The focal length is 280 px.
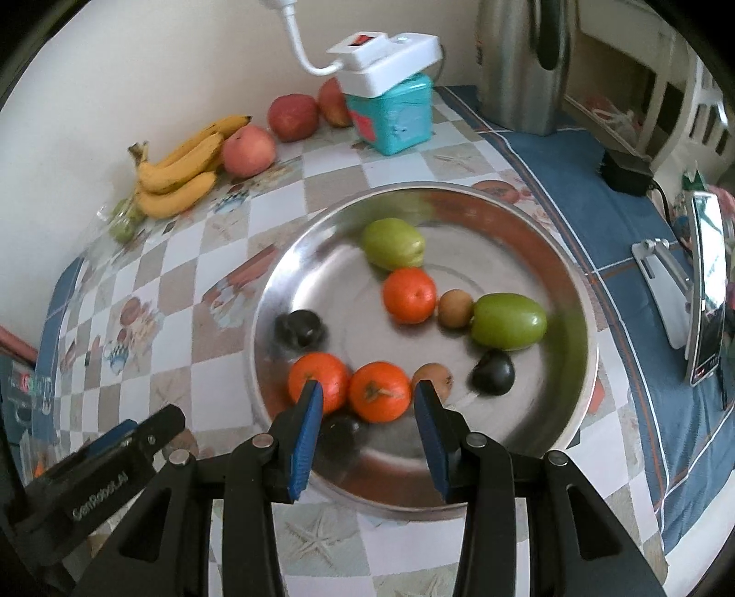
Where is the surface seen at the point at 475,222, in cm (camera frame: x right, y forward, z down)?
(8.6, 20.3, -7.4)

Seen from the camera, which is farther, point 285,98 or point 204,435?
point 285,98

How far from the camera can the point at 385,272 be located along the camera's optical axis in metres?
0.216

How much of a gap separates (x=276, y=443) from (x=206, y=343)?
0.189 metres

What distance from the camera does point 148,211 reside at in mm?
306

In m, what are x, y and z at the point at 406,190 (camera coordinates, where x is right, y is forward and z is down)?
(0.032, 0.207, -0.099)

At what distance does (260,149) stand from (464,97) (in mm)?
314

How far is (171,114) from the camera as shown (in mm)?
285

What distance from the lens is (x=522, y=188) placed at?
225mm

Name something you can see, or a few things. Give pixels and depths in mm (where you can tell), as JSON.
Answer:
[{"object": "round steel tray", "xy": [573, 368], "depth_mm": 138}, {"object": "dark plum", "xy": [337, 433], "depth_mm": 156}, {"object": "stand", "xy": [663, 295]}, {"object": "steel kettle", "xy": [524, 60]}, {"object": "teal box", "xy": [395, 114], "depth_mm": 227}, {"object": "orange", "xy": [409, 295], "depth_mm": 172}]

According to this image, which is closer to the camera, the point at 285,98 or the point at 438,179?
the point at 438,179

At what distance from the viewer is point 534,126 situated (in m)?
0.258

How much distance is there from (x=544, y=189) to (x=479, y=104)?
0.586ft

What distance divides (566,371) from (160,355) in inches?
13.71

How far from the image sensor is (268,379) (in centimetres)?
17.4

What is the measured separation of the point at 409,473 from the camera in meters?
0.151

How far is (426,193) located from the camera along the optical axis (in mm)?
205

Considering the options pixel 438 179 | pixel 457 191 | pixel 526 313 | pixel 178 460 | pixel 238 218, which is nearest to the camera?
pixel 178 460
